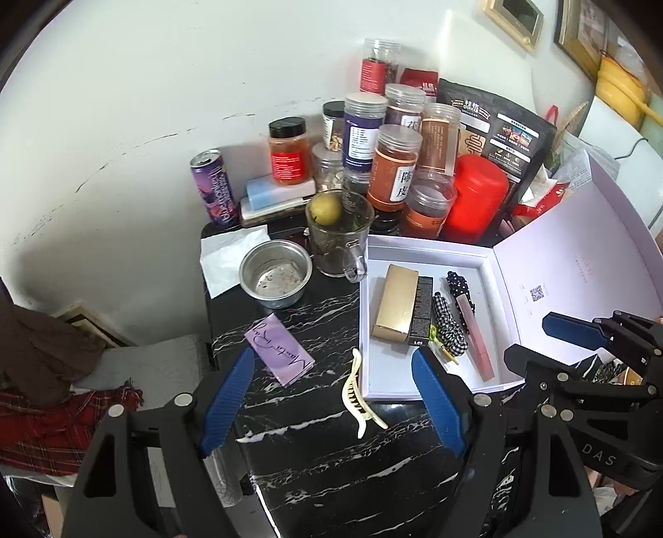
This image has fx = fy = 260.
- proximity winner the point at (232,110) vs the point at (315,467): the point at (315,467)
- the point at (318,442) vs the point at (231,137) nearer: the point at (318,442)
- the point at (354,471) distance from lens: 23.9 cm
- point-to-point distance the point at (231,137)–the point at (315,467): 49.3 cm
